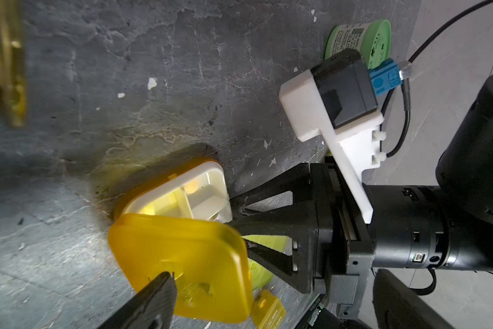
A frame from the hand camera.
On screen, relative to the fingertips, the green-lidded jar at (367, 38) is higher.
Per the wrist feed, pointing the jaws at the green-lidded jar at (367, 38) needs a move up.
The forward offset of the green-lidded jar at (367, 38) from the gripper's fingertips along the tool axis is 18 centimetres.
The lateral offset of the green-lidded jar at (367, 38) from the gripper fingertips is 9 centimetres right.
